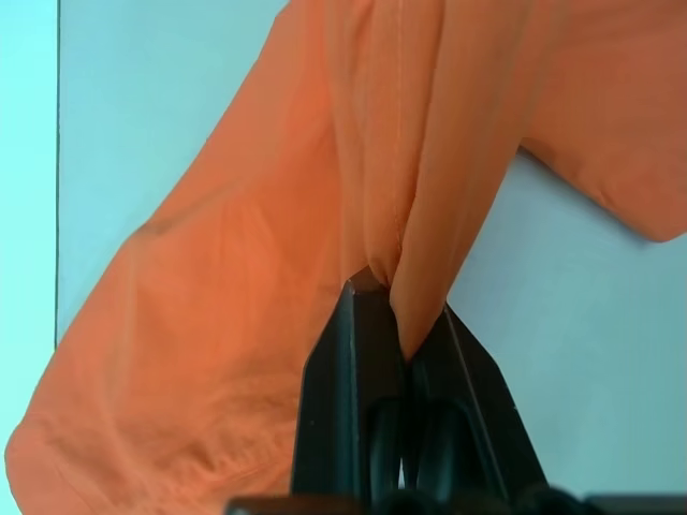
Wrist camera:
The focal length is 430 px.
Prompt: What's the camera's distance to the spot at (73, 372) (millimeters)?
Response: 198 mm

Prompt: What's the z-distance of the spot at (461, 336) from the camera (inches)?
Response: 2.6 in

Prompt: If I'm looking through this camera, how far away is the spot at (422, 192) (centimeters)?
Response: 6.4 cm

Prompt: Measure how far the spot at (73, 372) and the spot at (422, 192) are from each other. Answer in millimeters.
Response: 203 mm

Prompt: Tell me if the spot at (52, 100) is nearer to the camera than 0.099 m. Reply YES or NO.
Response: NO

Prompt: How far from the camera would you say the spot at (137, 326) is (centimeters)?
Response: 17.9 cm

